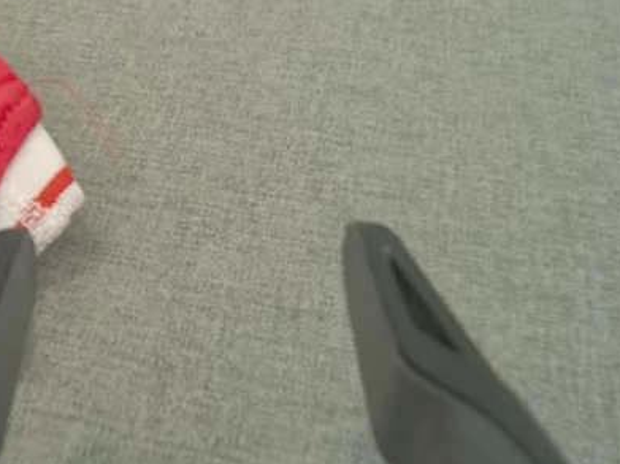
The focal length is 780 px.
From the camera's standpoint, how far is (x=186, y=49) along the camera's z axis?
21.2 cm

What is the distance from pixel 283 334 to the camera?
157 mm

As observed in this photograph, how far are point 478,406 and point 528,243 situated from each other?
0.328 feet

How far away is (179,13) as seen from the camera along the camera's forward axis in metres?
0.22

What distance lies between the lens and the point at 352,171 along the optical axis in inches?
7.37

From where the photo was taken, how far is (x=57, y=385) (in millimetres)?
143

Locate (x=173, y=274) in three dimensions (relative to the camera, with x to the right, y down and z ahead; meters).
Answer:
(-0.028, 0.009, 0.162)

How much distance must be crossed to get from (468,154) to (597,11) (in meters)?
0.08

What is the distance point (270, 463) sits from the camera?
0.14 m

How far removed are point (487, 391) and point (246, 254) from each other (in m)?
0.09

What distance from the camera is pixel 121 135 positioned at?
0.615 feet

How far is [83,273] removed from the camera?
159 mm

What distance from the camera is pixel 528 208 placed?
0.19m

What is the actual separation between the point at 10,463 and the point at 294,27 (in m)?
0.14

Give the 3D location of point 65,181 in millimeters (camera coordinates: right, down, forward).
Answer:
(-47, -9, 145)

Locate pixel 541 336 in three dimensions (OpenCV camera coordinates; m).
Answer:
(0.044, 0.020, 0.164)
